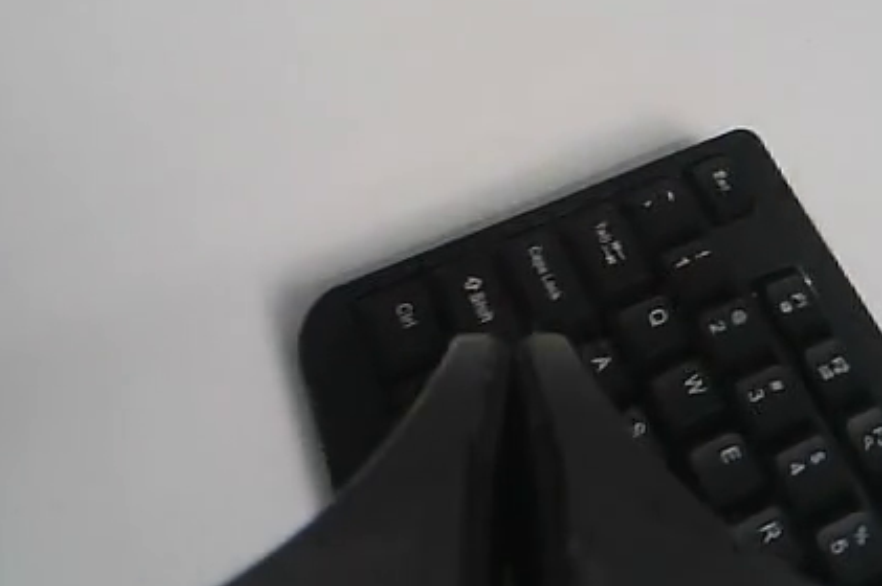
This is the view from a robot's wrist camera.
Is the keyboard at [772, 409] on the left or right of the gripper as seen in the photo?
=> Right.
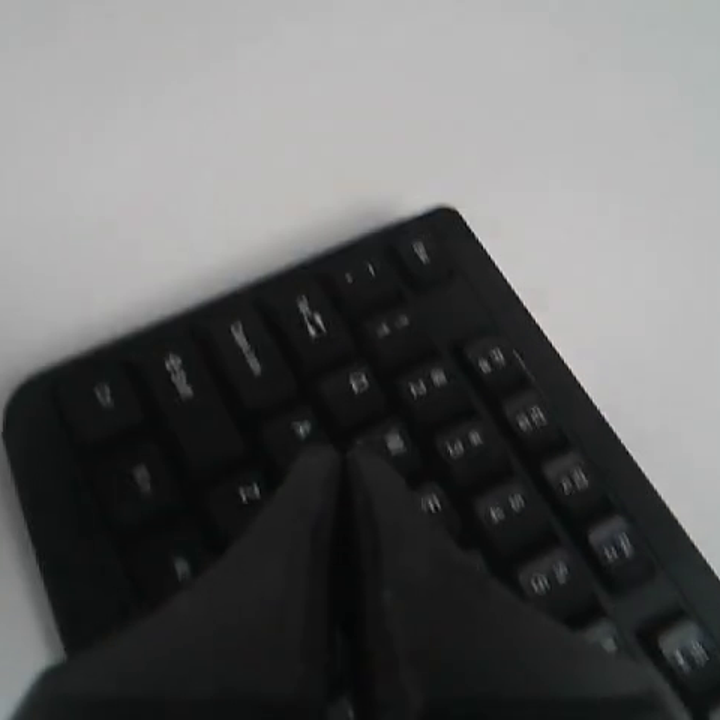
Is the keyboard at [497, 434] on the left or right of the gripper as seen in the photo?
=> Right.
